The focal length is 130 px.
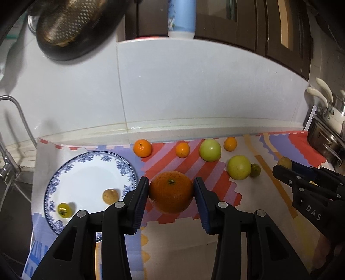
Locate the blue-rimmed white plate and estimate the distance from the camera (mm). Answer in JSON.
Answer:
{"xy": [86, 172], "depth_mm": 248}

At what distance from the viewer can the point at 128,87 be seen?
24.8cm

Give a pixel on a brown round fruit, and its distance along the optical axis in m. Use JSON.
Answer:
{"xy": [110, 196], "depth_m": 0.190}

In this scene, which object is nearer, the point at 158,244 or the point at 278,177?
the point at 278,177

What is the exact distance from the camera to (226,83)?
10.45 inches

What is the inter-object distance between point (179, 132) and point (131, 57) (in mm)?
203

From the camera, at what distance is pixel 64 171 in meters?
0.24

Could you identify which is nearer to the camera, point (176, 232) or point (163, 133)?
point (176, 232)

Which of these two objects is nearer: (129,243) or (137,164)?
(129,243)

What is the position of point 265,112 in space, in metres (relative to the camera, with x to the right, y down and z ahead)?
(0.293, -0.107, 0.326)

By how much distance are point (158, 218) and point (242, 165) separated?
17.5 centimetres

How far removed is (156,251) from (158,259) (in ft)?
0.05

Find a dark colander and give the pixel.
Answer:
(71, 26)

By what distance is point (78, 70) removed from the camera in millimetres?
197

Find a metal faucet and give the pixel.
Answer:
(11, 162)

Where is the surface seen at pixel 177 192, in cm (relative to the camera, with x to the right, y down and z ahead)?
(0.5, 3.6, 9.7)

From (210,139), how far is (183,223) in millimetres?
179

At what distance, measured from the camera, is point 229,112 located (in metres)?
0.32

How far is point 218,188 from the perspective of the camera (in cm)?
23.1

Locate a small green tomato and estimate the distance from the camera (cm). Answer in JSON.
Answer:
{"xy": [255, 170], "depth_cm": 23.6}

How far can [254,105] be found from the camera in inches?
12.15

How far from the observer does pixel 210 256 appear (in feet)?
0.44

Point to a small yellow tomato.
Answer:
[64, 210]
